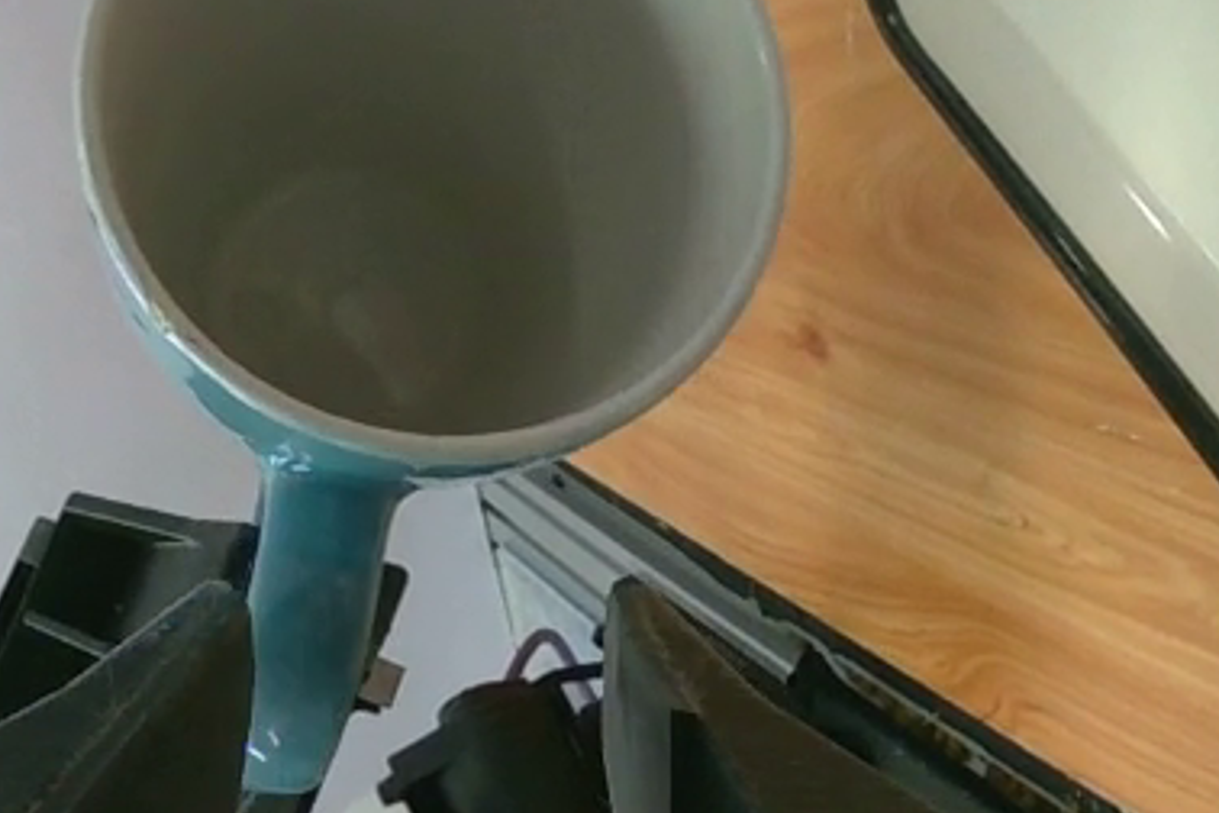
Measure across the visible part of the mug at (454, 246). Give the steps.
Actual size: about 7.5 cm
Endpoints: (146, 331), (784, 156)
Size in pixels = sqrt((784 - 146)^2 + (331 - 156)^2) = 662 px
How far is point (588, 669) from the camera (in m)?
0.601
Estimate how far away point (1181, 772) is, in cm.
36.0
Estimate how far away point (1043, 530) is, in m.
0.382
